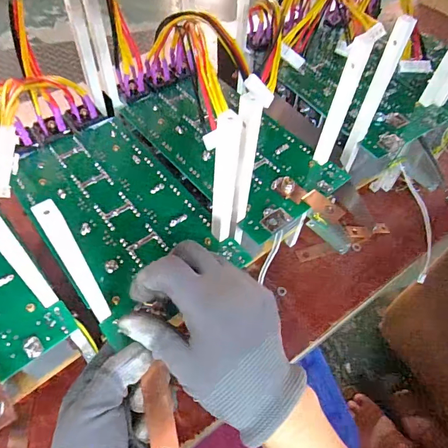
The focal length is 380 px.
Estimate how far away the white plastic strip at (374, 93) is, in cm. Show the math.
Edge pixels: (408, 16), (342, 165)
Real span ≈ 16.3 cm
Apparent span = sqrt((408 - 342)^2 + (165 - 16)^2) = 163 px
Distance from the camera = focal length * real span / apparent span = 380 * 16.3 / 163 = 38.0 cm
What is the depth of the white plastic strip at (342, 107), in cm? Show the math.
Edge pixels: (367, 33), (317, 163)
Real span ≈ 12.5 cm
Apparent span = sqrt((367 - 317)^2 + (163 - 33)^2) = 139 px
Distance from the camera = focal length * real span / apparent span = 380 * 12.5 / 139 = 34.2 cm
